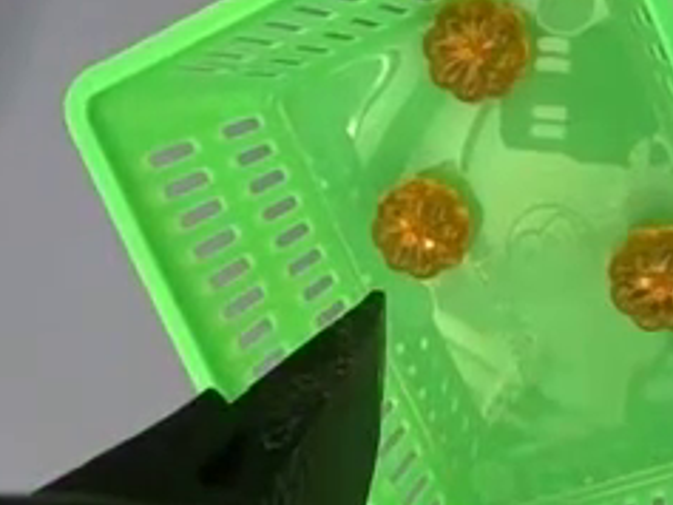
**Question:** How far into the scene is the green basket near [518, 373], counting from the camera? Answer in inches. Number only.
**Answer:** 8.8

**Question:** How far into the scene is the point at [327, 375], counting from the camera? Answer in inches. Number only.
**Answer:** 3.2

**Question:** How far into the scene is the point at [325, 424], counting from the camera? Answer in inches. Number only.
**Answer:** 2.9

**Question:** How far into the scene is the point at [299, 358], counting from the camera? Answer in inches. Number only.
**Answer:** 3.4

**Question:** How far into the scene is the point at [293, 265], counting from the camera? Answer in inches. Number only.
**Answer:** 8.5

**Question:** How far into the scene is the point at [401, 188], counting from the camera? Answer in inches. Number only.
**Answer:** 8.3

